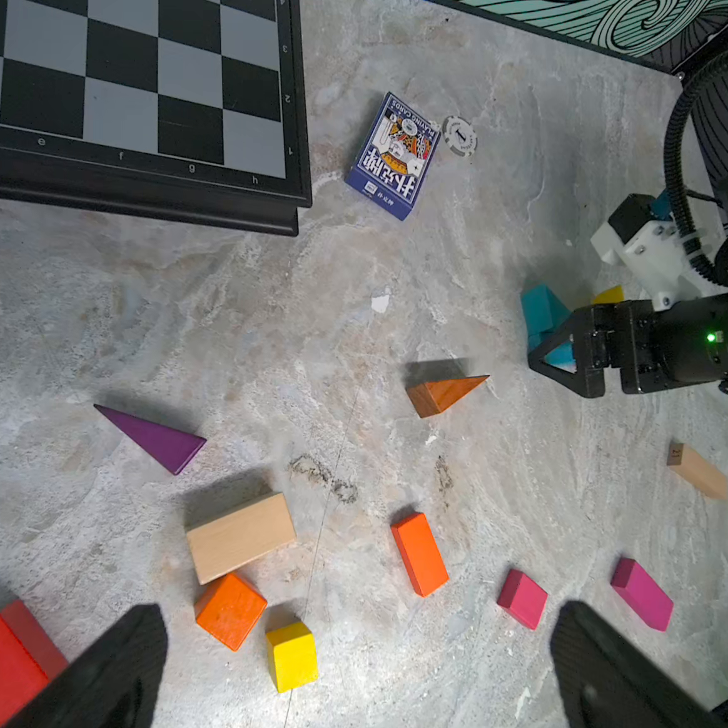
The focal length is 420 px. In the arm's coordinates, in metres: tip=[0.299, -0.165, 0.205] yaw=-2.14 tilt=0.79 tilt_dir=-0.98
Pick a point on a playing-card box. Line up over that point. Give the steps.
Playing-card box: at (389, 156)
Going straight down, the gripper lands at: (249, 542)
Gap right in the picture ≈ 0.100 m
Gap up in the picture ≈ 0.280 m
Picture right, in the arm's axes = (cos(yaw), sin(yaw)) = (cos(-2.14), sin(-2.14)) = (-0.539, -0.842)
Picture up, in the arm's axes = (-sin(yaw), cos(yaw)) = (0.842, -0.539)
Move = gap right * picture right + gap up * picture up = 0.100 * (-0.539, -0.842) + 0.280 * (0.842, -0.539) = (0.182, -0.235) m
Target = tip + move = (0.299, -0.165) + (0.182, -0.235) = (0.481, -0.400) m
Length of the move = sqrt(0.182^2 + (-0.235)^2) = 0.297 m
Lined up to begin with (within 0.02 m)? 0.297 >= 0.02, so no
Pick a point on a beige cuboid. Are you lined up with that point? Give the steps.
Beige cuboid: at (241, 536)
Going straight down, the gripper lands at: (249, 542)
Gap right in the picture ≈ -0.005 m
Gap up in the picture ≈ 0.004 m
Picture right, in the arm's axes = (cos(yaw), sin(yaw)) = (cos(-2.14), sin(-2.14)) = (-0.539, -0.842)
Picture up, in the arm's axes = (-sin(yaw), cos(yaw)) = (0.842, -0.539)
Move = gap right * picture right + gap up * picture up = -0.005 * (-0.539, -0.842) + 0.004 * (0.842, -0.539) = (0.006, 0.002) m
Target = tip + move = (0.299, -0.165) + (0.006, 0.002) = (0.305, -0.163) m
Length of the move = sqrt(0.006^2 + 0.002^2) = 0.006 m
Lined up (within 0.02 m)? 0.006 < 0.02, so yes
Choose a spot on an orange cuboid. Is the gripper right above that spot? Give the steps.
Orange cuboid: at (418, 551)
Going straight down, the gripper lands at: (249, 542)
Gap right in the picture ≈ 0.123 m
Gap up in the picture ≈ -0.013 m
Picture right, in the arm's axes = (cos(yaw), sin(yaw)) = (cos(-2.14), sin(-2.14)) = (-0.539, -0.842)
Picture up, in the arm's axes = (-sin(yaw), cos(yaw)) = (0.842, -0.539)
Move = gap right * picture right + gap up * picture up = 0.123 * (-0.539, -0.842) + (-0.013) * (0.842, -0.539) = (-0.077, -0.097) m
Target = tip + move = (0.299, -0.165) + (-0.077, -0.097) = (0.222, -0.262) m
Length of the move = sqrt((-0.077)^2 + (-0.097)^2) = 0.124 m
Lined up (within 0.02 m)? 0.124 >= 0.02, so no
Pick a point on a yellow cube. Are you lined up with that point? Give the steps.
Yellow cube: at (289, 653)
Going straight down, the gripper lands at: (249, 542)
Gap right in the picture ≈ 0.027 m
Gap up in the picture ≈ -0.060 m
Picture right, in the arm's axes = (cos(yaw), sin(yaw)) = (cos(-2.14), sin(-2.14)) = (-0.539, -0.842)
Picture up, in the arm's axes = (-sin(yaw), cos(yaw)) = (0.842, -0.539)
Move = gap right * picture right + gap up * picture up = 0.027 * (-0.539, -0.842) + (-0.060) * (0.842, -0.539) = (-0.065, 0.010) m
Target = tip + move = (0.299, -0.165) + (-0.065, 0.010) = (0.234, -0.155) m
Length of the move = sqrt((-0.065)^2 + 0.010^2) = 0.066 m
Lined up (within 0.02 m)? 0.066 >= 0.02, so no
